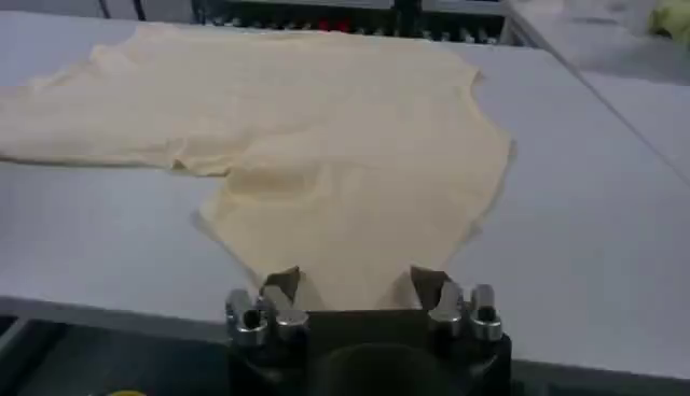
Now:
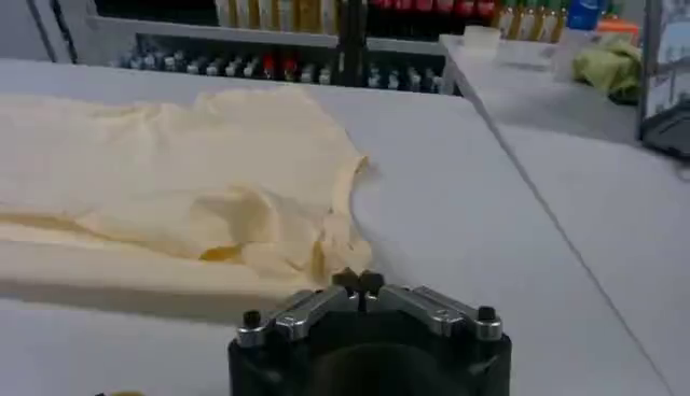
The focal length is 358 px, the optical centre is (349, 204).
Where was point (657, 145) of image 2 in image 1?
out of view
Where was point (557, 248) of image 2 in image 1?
[658, 169]
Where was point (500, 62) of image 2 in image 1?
[568, 17]
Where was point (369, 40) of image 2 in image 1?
[424, 1]
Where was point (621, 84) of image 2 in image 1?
out of view
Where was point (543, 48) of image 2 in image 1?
[607, 3]
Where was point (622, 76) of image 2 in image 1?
out of view
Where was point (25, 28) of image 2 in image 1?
out of view
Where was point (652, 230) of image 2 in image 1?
out of view
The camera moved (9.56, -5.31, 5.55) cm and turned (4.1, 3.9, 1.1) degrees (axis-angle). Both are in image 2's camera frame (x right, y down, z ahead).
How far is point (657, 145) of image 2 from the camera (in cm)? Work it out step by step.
Same point in image 1: out of view, so can't triangulate
Depth by eye ≈ 48.9 cm
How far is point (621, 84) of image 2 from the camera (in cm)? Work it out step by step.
Same point in image 1: out of view, so can't triangulate
Depth by eye ≈ 69.0 cm
